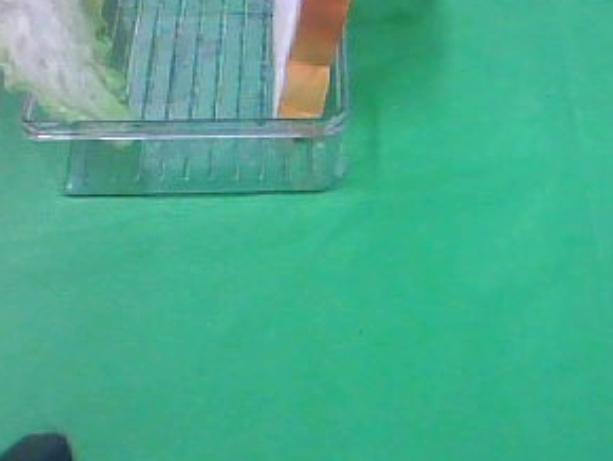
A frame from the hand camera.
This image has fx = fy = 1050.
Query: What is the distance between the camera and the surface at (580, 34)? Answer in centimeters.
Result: It's 51.6 cm away.
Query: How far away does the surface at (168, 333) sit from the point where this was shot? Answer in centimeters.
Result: 41.2 cm, roughly.
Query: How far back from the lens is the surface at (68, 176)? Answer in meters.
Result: Its depth is about 0.455 m.
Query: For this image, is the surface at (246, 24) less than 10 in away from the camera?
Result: No
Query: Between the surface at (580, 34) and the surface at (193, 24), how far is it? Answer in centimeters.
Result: Looks like 19.2 cm.
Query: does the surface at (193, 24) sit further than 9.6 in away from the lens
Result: Yes
